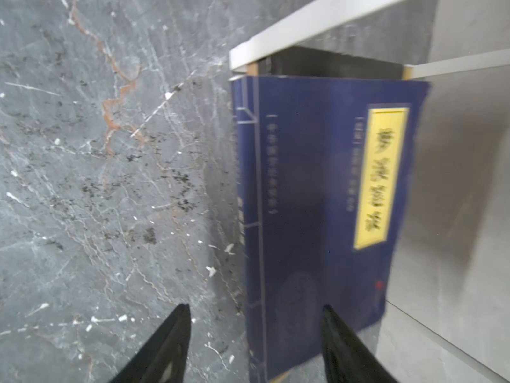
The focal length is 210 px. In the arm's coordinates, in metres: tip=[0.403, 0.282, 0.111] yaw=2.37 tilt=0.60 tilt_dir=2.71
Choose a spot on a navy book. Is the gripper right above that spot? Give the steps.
Navy book: at (325, 133)
Spot straight below the gripper: (185, 228)
Offset right in the picture ~ 0.061 m
Offset up in the picture ~ 0.071 m
Picture right, in the arm's axes = (cos(yaw), sin(yaw)) = (cos(2.37), sin(2.37)) = (-0.717, 0.697)
Picture up, in the arm's axes = (-sin(yaw), cos(yaw)) = (-0.697, -0.717)
Move = offset right * picture right + offset up * picture up = 0.061 * (-0.717, 0.697) + 0.071 * (-0.697, -0.717) = (-0.093, -0.008) m
New position = tip + move = (0.403, 0.282) + (-0.093, -0.008) = (0.310, 0.274) m
Length of the move = sqrt((-0.093)**2 + (-0.008)**2) = 0.093 m
Lined up (within 0.02 m)? 0.093 >= 0.02, so no
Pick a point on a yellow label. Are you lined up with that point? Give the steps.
Yellow label: at (387, 121)
Spot straight below the gripper: (185, 228)
Offset right in the picture ~ 0.112 m
Offset up in the picture ~ 0.077 m
Picture right, in the arm's axes = (cos(yaw), sin(yaw)) = (cos(2.37), sin(2.37)) = (-0.717, 0.697)
Picture up, in the arm's axes = (-sin(yaw), cos(yaw)) = (-0.697, -0.717)
Move = offset right * picture right + offset up * picture up = 0.112 * (-0.717, 0.697) + 0.077 * (-0.697, -0.717) = (-0.134, 0.023) m
New position = tip + move = (0.403, 0.282) + (-0.134, 0.023) = (0.269, 0.305) m
Length of the move = sqrt((-0.134)**2 + 0.023**2) = 0.136 m
Lined up (within 0.02 m)? 0.136 >= 0.02, so no
